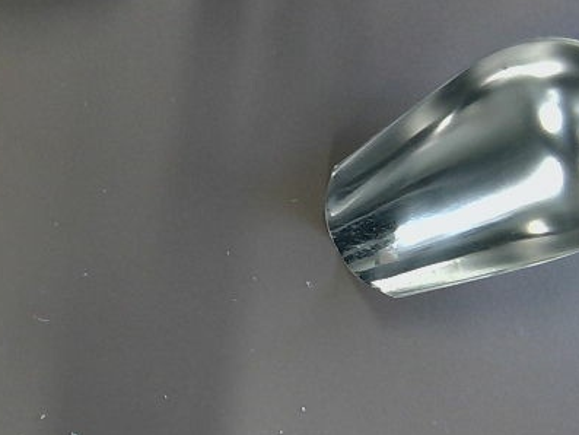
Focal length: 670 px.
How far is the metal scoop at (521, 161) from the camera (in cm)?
30.8
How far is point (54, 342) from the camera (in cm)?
34.8
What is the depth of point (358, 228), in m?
0.328
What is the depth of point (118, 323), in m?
0.346
